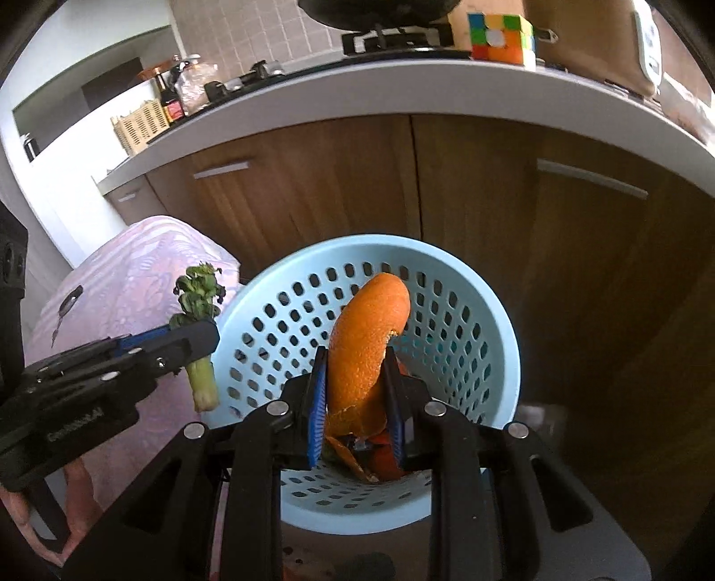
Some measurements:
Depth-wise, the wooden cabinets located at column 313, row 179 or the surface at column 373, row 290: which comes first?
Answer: It looks like the surface at column 373, row 290 is nearer.
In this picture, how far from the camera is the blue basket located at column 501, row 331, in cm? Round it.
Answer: The depth is 19 centimetres.
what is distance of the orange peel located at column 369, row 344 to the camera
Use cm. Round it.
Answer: Around 10 centimetres.
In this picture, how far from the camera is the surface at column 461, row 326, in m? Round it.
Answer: The camera is 0.26 metres from the surface at column 461, row 326.
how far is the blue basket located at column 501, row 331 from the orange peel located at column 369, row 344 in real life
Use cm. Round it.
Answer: My estimate is 14 centimetres.
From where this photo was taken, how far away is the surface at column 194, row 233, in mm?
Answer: It's about 358 millimetres away.
